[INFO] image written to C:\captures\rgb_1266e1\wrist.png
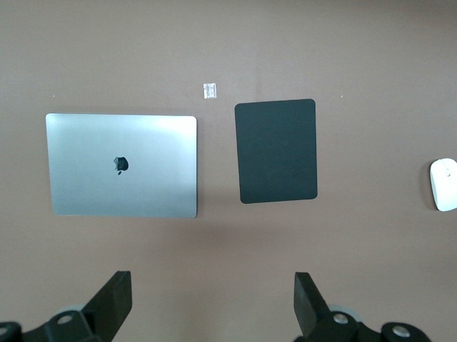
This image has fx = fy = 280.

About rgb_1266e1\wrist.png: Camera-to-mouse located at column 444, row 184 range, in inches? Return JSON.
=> {"estimate_in": 22}
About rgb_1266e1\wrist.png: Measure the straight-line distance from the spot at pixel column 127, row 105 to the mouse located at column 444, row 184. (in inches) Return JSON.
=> {"estimate_in": 26}
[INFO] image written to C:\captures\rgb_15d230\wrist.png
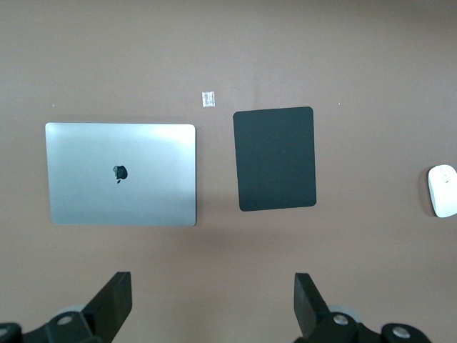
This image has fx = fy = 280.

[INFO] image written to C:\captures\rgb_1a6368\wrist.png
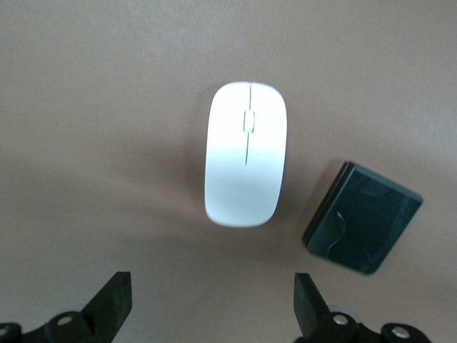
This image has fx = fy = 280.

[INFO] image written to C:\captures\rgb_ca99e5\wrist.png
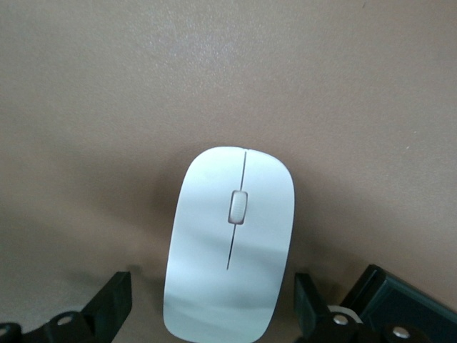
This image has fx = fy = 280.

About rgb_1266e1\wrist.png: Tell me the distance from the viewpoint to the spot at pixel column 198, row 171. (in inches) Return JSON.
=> {"estimate_in": 23}
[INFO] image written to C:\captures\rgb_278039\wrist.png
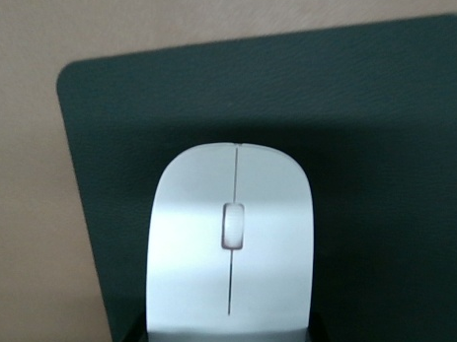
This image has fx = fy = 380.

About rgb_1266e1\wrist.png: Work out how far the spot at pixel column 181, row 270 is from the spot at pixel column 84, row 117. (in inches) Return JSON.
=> {"estimate_in": 15}
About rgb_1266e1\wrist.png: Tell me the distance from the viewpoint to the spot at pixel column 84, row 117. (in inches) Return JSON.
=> {"estimate_in": 22}
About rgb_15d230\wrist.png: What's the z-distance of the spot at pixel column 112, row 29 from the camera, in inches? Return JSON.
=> {"estimate_in": 21}
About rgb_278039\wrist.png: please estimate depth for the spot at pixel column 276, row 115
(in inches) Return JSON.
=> {"estimate_in": 6}
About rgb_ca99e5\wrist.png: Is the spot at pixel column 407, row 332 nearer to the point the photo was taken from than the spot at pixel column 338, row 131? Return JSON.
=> {"estimate": true}
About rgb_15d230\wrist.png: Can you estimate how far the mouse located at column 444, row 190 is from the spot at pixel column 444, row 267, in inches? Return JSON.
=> {"estimate_in": 7}
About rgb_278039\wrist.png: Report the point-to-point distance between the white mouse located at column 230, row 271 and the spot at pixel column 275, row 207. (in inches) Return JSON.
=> {"estimate_in": 1}
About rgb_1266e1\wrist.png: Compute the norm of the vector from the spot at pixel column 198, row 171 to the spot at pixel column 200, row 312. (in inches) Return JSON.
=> {"estimate_in": 13}
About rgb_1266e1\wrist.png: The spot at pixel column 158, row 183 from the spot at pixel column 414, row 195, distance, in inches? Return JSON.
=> {"estimate_in": 21}
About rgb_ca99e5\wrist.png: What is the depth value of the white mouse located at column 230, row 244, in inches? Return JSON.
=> {"estimate_in": 5}
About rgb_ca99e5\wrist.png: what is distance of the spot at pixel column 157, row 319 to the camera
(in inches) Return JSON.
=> {"estimate_in": 6}
